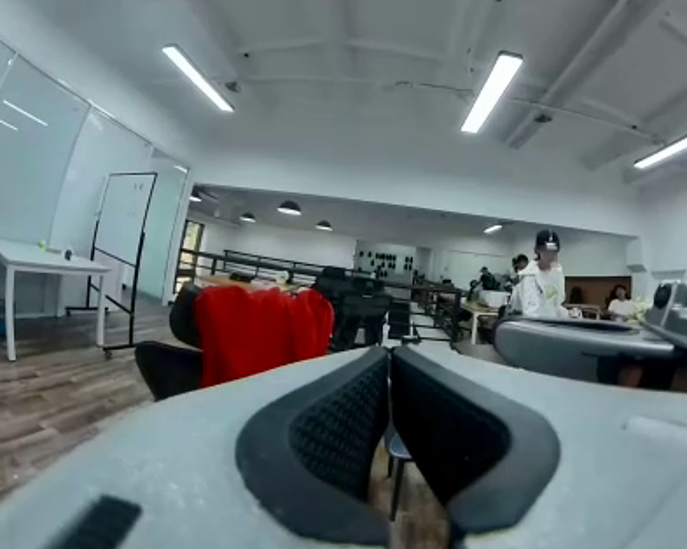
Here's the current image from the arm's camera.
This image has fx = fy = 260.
At which pixel can you see the red garment, and how far away, in m? Write "N/A" for anything that's not in the picture.
Answer:
(259, 327), 0.48 meters
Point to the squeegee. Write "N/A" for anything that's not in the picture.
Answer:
N/A
